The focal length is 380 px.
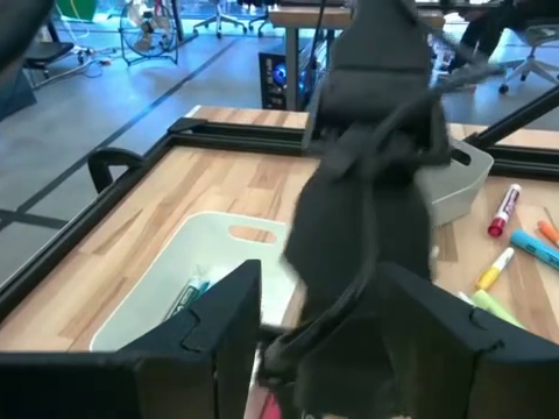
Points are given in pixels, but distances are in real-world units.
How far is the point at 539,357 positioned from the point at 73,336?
0.44 meters

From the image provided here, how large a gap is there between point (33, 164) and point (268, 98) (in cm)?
164.4

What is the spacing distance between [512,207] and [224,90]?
319.9 centimetres

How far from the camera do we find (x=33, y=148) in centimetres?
270.9

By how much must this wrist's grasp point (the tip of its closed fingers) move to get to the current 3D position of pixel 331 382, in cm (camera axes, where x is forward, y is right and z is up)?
(7.4, 1.4, -6.5)

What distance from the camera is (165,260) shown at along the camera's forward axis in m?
0.39

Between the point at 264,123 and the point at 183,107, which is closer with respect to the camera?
the point at 264,123

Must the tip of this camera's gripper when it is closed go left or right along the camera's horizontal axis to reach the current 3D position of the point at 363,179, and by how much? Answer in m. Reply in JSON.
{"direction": "right", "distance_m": 0.026}

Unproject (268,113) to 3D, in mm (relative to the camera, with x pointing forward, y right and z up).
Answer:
(825, -24, 209)

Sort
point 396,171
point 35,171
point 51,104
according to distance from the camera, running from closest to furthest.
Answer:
point 396,171, point 35,171, point 51,104

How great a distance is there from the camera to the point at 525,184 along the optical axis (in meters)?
0.58

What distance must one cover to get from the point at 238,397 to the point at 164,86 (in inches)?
151.74

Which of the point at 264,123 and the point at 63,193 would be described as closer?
the point at 264,123

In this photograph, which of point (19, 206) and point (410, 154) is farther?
point (19, 206)

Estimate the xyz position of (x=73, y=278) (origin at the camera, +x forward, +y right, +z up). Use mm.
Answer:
(468, -254, -86)

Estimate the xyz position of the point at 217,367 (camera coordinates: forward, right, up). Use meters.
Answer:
(0.061, -0.010, -0.026)

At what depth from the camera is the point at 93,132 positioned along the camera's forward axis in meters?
2.87

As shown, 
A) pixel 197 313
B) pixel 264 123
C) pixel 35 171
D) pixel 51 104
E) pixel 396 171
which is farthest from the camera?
pixel 51 104

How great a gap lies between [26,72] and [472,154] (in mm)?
4427

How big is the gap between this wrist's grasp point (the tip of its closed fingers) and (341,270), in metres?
0.06

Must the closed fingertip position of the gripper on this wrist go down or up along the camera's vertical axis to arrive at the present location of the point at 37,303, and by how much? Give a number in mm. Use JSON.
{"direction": "down", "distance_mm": 89}

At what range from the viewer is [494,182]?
0.59m

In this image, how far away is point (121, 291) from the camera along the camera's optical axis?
449 millimetres

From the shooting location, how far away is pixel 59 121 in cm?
306.1

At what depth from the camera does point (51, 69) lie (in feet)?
13.20

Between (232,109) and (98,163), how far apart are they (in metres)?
0.32

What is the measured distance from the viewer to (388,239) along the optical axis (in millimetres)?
176
